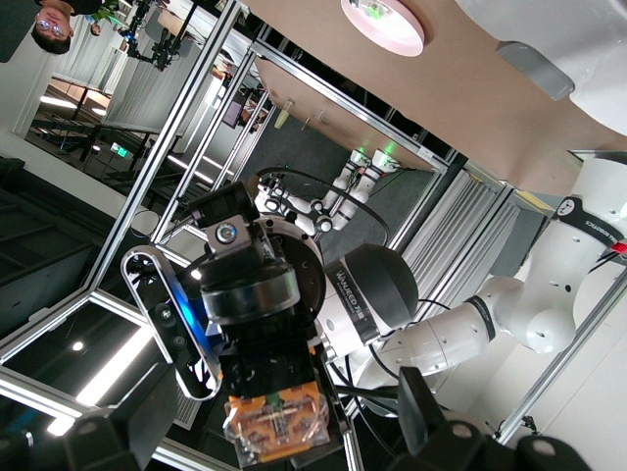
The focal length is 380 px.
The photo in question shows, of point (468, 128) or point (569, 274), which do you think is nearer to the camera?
point (569, 274)

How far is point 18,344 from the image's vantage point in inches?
44.71

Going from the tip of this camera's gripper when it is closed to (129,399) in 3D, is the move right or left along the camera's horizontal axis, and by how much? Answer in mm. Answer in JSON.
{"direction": "left", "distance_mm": 49}

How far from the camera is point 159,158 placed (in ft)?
4.388

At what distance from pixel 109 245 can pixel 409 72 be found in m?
1.193

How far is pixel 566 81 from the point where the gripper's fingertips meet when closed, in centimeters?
28.6

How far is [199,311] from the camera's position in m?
0.297

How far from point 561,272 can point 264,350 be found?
2.461ft

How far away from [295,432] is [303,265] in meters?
0.155

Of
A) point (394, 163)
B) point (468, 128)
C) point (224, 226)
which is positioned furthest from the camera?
point (394, 163)

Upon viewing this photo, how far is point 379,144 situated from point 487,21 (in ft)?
7.596

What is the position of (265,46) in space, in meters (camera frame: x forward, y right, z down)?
(1.894, -0.257, -0.957)

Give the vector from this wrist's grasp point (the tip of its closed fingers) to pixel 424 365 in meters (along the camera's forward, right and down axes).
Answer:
(0.652, 0.245, 0.217)

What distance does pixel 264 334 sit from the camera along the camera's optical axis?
0.149 meters

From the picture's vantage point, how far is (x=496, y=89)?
0.747 m

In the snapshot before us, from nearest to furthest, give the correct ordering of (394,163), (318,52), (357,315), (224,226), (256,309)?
(256,309)
(224,226)
(357,315)
(318,52)
(394,163)

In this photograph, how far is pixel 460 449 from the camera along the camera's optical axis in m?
0.097

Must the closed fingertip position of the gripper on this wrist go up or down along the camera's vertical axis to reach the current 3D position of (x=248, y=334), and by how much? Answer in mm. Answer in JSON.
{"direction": "up", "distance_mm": 22}

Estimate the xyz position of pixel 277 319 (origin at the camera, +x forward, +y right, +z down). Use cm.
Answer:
(15.1, -1.5, 3.3)

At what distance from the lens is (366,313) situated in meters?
0.400

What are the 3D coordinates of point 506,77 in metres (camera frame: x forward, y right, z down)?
(0.675, 0.343, -0.287)

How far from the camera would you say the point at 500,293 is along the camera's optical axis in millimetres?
820

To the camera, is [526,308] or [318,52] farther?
[318,52]

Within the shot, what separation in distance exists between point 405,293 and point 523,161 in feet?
2.852

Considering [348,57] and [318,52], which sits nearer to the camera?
[348,57]

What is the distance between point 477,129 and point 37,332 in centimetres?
147.3

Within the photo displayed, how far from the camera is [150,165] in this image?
1.336m
